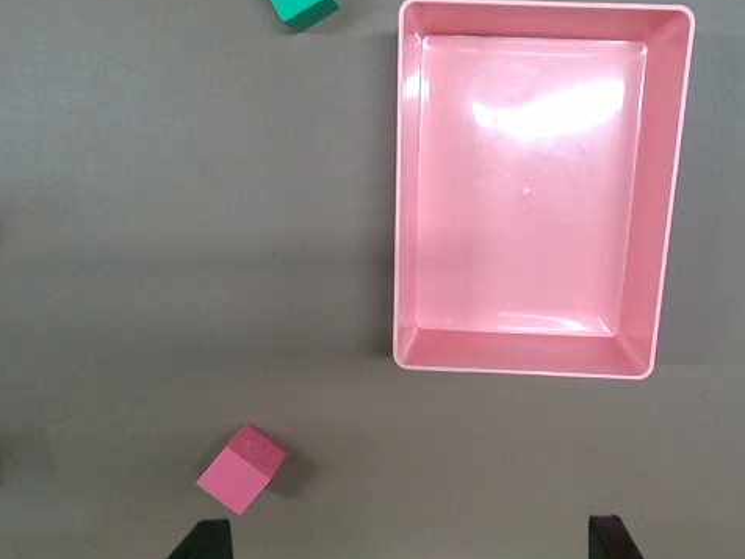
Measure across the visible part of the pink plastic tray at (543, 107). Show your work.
True size ≈ 32.6 cm
Edge pixels: (534, 373), (547, 4)
Apparent size = √((547 - 534)² + (373 - 4)²) = 369 px
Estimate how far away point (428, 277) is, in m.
0.65
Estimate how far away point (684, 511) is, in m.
0.70
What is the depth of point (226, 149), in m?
0.62
